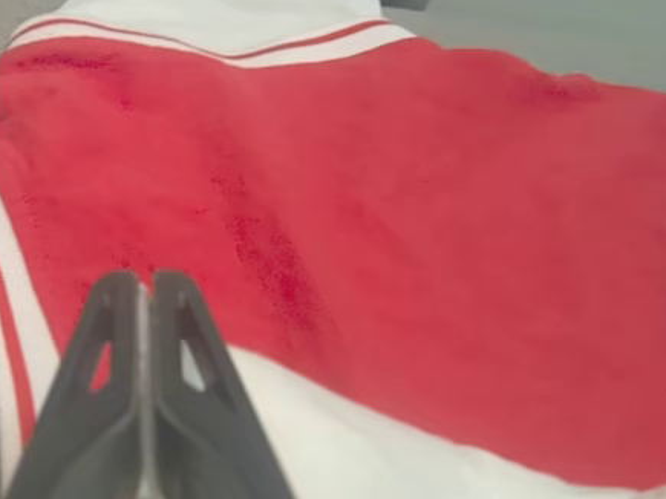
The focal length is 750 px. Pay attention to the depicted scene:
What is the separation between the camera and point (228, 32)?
0.262 meters

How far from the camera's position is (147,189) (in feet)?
0.653

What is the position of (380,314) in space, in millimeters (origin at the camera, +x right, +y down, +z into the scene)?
(11, 16, 195)

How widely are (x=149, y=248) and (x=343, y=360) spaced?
0.180 ft

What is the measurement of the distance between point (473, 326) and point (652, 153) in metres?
0.143

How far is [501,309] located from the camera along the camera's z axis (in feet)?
0.711

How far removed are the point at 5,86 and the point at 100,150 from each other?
0.123 ft

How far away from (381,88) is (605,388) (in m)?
0.116

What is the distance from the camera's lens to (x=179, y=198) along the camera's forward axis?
202mm

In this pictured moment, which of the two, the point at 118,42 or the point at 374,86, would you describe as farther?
the point at 374,86

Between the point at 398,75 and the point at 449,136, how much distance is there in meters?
0.029

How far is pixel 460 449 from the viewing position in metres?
0.175

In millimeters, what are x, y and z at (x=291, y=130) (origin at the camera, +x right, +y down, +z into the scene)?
(-13, -37, 233)

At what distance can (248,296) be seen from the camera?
0.185 meters

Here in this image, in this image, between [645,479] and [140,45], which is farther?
[140,45]

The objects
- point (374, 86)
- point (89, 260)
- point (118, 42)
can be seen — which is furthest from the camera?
point (374, 86)

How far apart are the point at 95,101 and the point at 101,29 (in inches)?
1.39

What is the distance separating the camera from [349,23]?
28.4 centimetres

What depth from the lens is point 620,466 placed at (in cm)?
19.6

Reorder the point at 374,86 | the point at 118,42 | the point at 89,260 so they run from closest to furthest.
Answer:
the point at 89,260 → the point at 118,42 → the point at 374,86

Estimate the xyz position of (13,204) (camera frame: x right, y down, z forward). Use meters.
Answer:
(-0.082, -0.012, 0.181)

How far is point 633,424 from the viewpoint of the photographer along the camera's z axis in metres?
0.207

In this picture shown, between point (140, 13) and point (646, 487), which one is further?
point (140, 13)
